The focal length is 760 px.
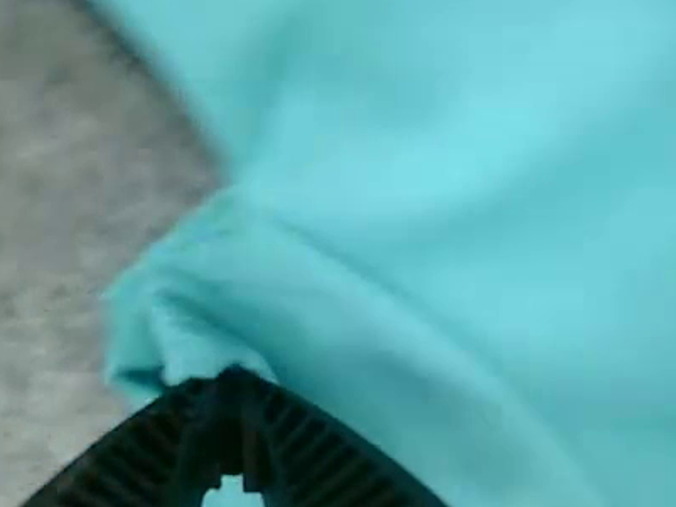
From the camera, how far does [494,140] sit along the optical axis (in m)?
0.113

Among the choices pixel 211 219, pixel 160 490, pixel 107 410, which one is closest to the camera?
pixel 160 490

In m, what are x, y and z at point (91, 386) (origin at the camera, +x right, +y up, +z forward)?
(-0.047, -0.025, 0.144)

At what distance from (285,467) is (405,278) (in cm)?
3.6

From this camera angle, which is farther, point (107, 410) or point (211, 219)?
point (107, 410)

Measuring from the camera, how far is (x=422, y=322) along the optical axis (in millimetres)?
126

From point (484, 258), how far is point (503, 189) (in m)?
0.012

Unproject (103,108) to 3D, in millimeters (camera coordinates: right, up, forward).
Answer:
(-37, 23, 119)

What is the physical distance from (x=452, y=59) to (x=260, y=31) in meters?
0.027

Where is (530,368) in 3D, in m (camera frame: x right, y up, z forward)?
(0.032, -0.019, 0.129)

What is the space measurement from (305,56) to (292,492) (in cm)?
6.1

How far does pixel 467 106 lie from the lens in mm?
112

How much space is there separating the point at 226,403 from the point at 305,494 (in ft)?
0.090

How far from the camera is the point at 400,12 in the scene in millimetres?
108

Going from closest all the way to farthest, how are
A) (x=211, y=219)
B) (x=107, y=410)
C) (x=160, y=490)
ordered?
(x=160, y=490), (x=211, y=219), (x=107, y=410)

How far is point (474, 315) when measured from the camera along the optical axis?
4.94 inches

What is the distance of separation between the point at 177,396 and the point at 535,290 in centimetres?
5.9

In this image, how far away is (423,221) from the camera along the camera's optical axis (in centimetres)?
11.7

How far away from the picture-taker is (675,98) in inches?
4.40

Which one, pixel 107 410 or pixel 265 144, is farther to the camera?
pixel 107 410

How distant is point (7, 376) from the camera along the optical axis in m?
0.142

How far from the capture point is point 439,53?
0.110 m

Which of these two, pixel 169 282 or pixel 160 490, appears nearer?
pixel 160 490
